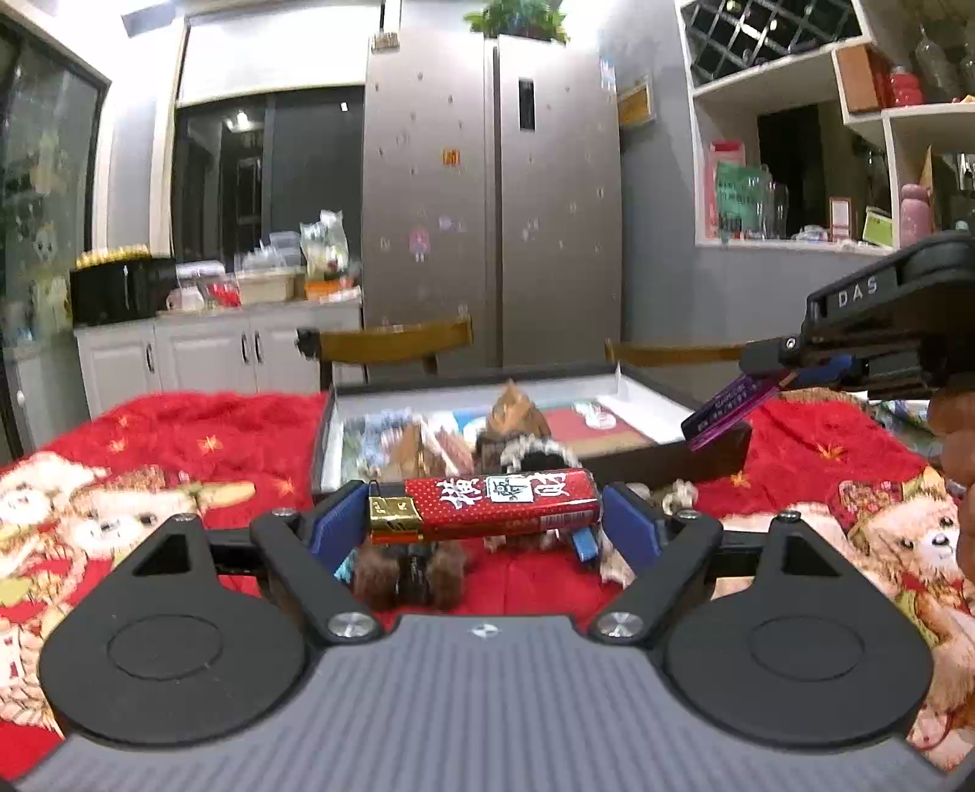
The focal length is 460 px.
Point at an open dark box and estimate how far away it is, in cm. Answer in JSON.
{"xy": [665, 466], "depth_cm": 29.8}
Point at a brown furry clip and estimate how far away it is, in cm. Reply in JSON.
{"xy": [409, 570], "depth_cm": 20.5}
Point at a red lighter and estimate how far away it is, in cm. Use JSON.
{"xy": [485, 507], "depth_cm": 14.1}
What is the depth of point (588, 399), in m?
0.487
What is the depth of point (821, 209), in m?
0.981
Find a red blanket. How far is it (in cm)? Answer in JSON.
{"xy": [202, 439], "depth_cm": 39.5}
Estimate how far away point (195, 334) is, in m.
1.568
